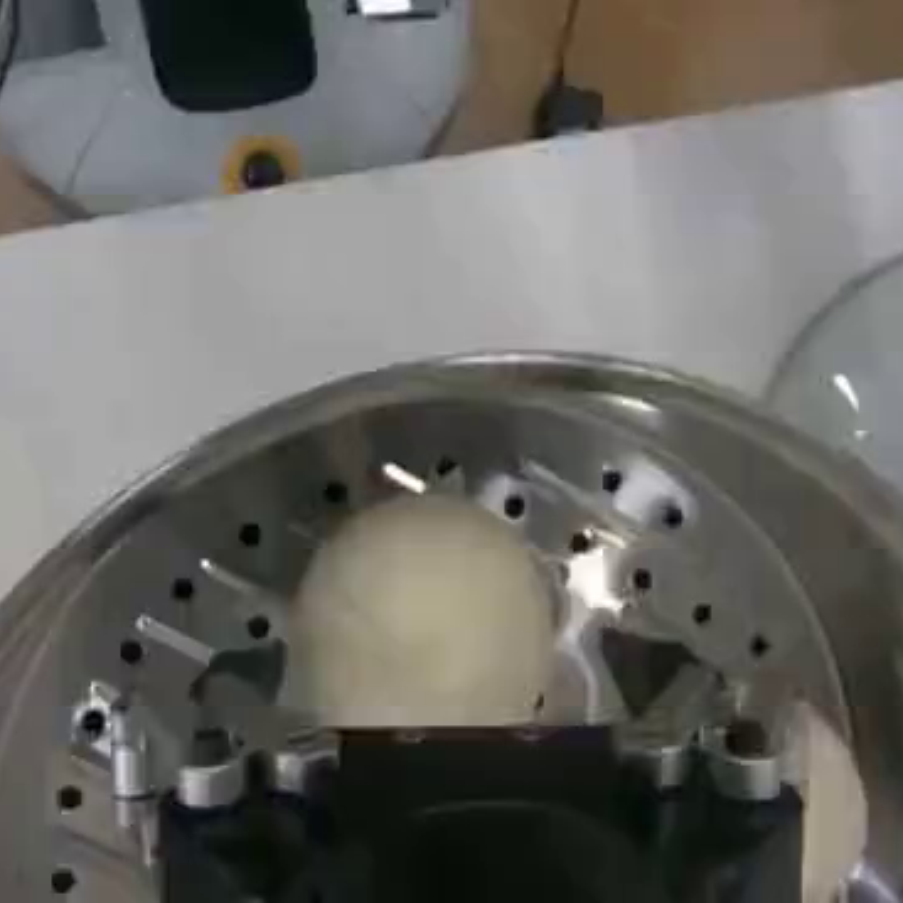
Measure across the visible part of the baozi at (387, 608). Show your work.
Actual size ≈ 7.3 cm
Edge pixels: (291, 608), (554, 608)
Size in the image = 554 − 291 = 263 px
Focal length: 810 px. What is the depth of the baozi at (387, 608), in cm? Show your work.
Depth = focal length × actual size ÷ size in the image = 810 × 7.3 ÷ 263 = 22.5 cm
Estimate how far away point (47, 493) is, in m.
0.37
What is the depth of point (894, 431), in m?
0.44
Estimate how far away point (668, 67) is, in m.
1.22
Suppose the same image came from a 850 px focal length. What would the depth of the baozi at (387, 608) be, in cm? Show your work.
Depth = focal length × actual size ÷ size in the image = 850 × 7.3 ÷ 263 = 23.6 cm
